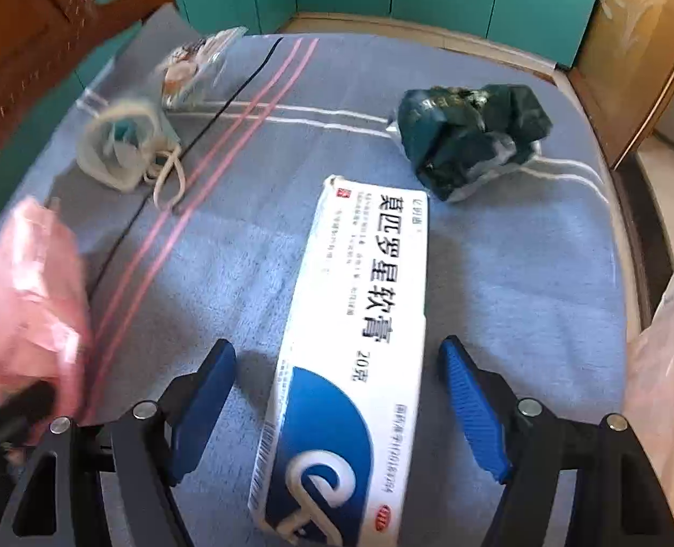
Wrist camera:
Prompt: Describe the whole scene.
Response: A white and blue box with Chinese text lies on a blue striped cloth, between the two dark fingers of a gripper with blue pads. Around it are a crumpled dark green item, a pale item with stretchy loops, a clear crinkled wrapper and a pink plastic-looking item. Teal panels and brown wooden surfaces are visible in the background.

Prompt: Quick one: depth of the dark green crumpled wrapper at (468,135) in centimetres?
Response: 11.3

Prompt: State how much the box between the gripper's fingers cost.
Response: The photo doesn't show what the box cost, so I can't tell.

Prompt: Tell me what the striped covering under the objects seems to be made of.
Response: Woven fabric.

